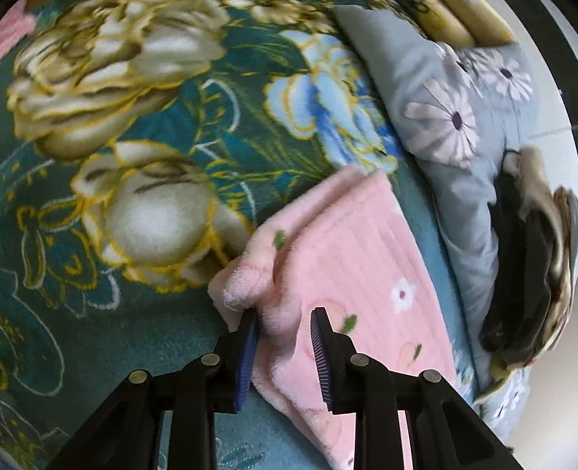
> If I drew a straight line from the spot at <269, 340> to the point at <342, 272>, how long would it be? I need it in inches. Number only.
2.6
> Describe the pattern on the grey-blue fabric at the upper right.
It has white daisies with dark centres.
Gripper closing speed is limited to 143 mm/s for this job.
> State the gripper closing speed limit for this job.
143 mm/s
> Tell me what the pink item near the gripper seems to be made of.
Soft, fleece-like fabric
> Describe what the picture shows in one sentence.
Black gripper fingers are positioned over a crumpled pink fabric item lying on a dark green floral cloth, with a grey-blue daisy-patterned fabric and other folded cloth to the right.
